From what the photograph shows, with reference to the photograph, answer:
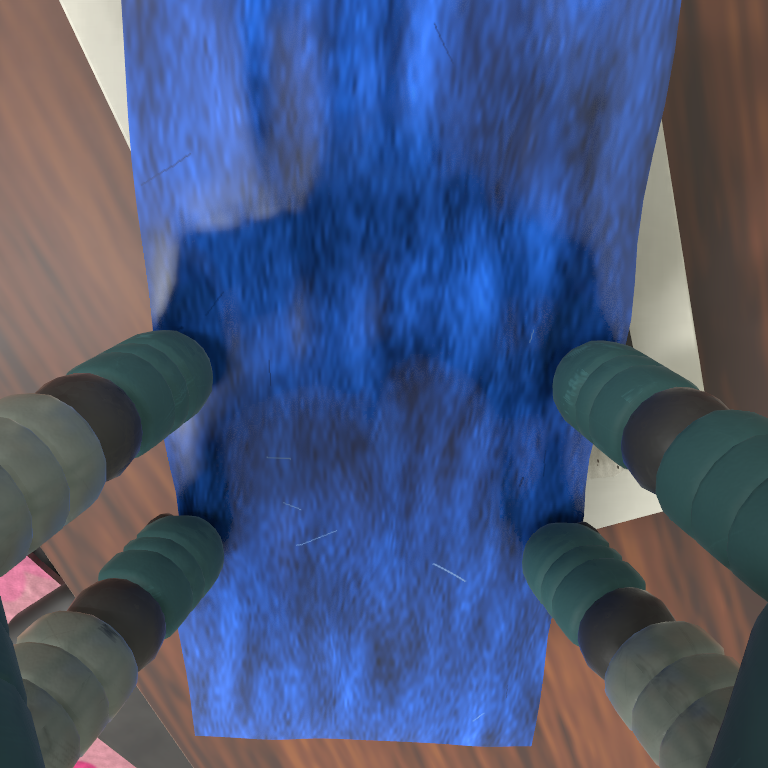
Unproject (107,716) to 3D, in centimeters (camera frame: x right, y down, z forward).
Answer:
(-4.0, 4.8, 10.2)

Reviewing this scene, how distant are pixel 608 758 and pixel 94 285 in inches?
9.17

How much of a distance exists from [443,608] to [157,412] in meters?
0.076

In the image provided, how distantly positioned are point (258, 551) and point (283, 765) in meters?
0.155

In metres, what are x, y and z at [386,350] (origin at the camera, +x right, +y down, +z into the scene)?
(0.000, -0.006, 0.121)

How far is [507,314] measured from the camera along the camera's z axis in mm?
118

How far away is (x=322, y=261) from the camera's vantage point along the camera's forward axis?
0.114 metres

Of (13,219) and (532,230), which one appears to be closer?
(532,230)

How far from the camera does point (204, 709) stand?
160 millimetres

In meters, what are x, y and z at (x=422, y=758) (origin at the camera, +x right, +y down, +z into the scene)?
(0.014, 0.134, 0.252)

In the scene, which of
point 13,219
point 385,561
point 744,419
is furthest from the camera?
point 13,219

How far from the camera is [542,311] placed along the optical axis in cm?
11.7

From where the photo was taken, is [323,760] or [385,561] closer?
[385,561]

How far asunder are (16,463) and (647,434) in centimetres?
7.9

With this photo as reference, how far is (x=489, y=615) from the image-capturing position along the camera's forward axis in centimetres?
14.7

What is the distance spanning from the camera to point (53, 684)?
0.315 feet

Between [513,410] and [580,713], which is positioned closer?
[513,410]

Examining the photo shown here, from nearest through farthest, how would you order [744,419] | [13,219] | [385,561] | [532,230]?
[744,419]
[532,230]
[385,561]
[13,219]

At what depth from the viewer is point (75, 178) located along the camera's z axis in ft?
0.537

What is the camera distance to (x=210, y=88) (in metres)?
0.103

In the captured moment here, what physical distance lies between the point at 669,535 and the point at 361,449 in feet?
0.407

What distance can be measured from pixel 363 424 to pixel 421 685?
0.067 m

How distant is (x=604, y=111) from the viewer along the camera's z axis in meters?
0.104
